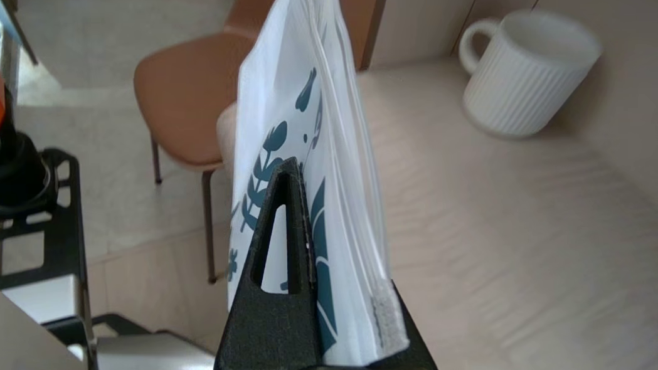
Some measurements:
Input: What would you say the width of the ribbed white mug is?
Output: 12.4 centimetres
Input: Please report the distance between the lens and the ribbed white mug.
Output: 36.8 centimetres
